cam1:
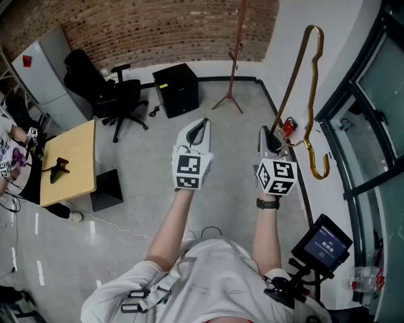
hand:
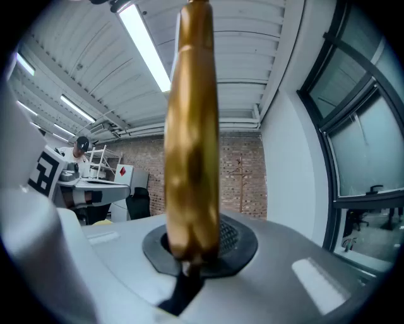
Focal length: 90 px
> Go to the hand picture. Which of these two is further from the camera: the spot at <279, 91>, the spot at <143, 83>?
The spot at <143, 83> is the more distant one.
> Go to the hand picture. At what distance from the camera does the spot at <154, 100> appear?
Approximately 1.60 meters.
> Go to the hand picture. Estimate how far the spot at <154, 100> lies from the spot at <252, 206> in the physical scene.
Around 2.76 meters.
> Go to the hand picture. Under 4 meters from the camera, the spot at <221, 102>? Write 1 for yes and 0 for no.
1
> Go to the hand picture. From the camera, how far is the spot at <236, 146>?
Maybe 1.86 meters.
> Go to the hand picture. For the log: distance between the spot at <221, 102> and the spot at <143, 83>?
Roughly 1.43 meters in a straight line.
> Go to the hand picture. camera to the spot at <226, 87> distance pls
About 1.28 meters from the camera.
